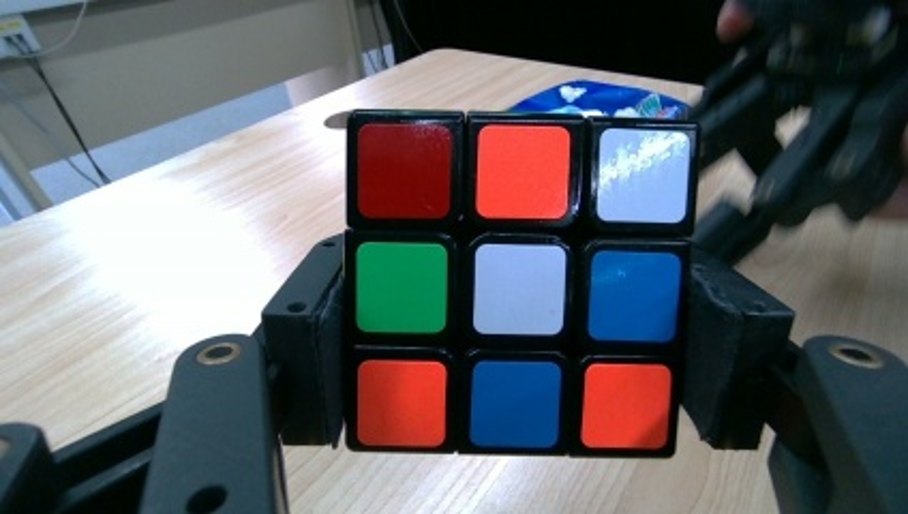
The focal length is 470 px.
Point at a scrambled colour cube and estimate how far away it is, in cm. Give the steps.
Position in the image: (519, 288)
Edges: (345, 279), (685, 289)
Apparent span = √((685 - 345)² + (289 - 279)²) = 340 px
True span ≈ 5.8 cm
Distance = focal length · true span / apparent span = 470 · 5.8 / 340 = 8.0 cm
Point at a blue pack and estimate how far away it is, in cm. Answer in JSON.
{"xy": [600, 101], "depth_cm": 34.4}
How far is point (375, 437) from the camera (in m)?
0.08
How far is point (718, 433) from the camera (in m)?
0.07
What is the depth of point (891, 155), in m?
0.16
